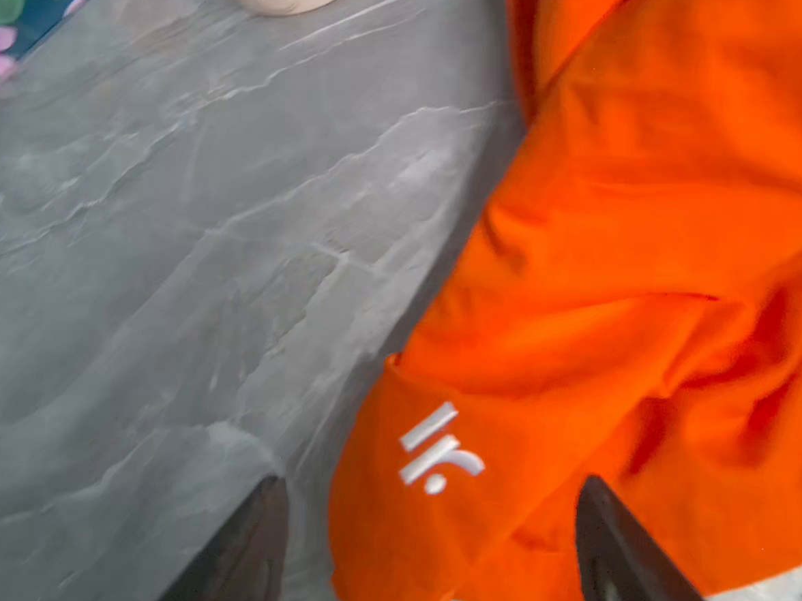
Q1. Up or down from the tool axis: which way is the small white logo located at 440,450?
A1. Down

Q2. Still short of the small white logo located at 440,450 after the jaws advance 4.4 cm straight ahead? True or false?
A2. True

